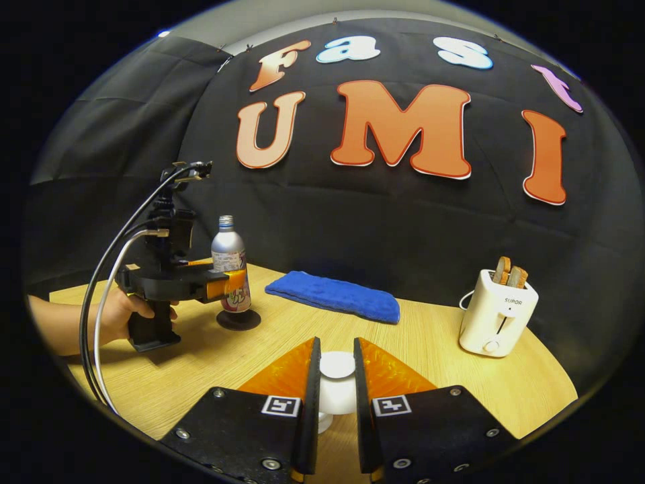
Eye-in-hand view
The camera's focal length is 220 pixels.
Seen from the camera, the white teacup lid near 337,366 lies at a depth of 0.11 m.
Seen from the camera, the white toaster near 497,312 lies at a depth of 0.27 m.
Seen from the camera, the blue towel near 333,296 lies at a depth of 0.56 m.
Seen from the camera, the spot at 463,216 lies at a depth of 0.46 m.
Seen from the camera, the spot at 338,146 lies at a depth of 0.58 m.
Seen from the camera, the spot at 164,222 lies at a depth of 0.22 m.
